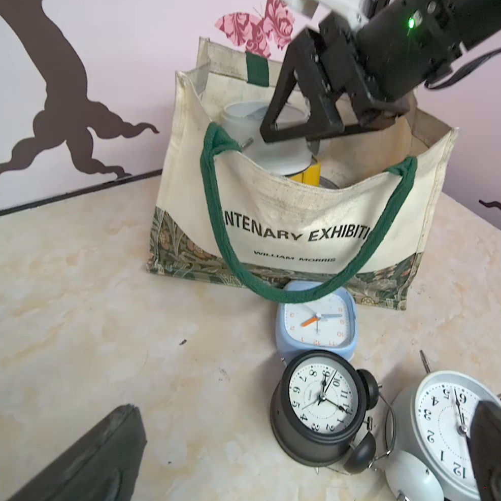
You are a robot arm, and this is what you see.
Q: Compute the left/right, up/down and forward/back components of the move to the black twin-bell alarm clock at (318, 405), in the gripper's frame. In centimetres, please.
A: Move 1.7 cm right, 18.7 cm down and 15.0 cm forward.
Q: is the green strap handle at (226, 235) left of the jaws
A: yes
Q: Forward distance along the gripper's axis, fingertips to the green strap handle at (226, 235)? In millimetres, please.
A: Something like 206 mm.
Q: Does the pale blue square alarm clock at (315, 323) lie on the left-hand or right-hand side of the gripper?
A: Right, no doubt.
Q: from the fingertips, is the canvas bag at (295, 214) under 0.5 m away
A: yes
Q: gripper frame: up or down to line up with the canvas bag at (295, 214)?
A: To aim directly at the canvas bag at (295, 214), the end effector must shift, in its own frame, down.
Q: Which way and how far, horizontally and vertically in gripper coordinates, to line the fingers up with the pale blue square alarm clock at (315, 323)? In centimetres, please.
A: Move 1.8 cm right and 17.5 cm down.
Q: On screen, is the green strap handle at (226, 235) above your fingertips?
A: Yes.
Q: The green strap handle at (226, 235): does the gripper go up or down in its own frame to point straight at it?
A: For pointing at the green strap handle at (226, 235), the required vertical shift in gripper coordinates is down.
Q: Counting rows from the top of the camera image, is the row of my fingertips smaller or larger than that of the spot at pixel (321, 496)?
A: The row number is smaller for the fingertips.
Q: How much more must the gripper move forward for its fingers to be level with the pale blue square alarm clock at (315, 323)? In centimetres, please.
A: Roughly 24.2 cm.
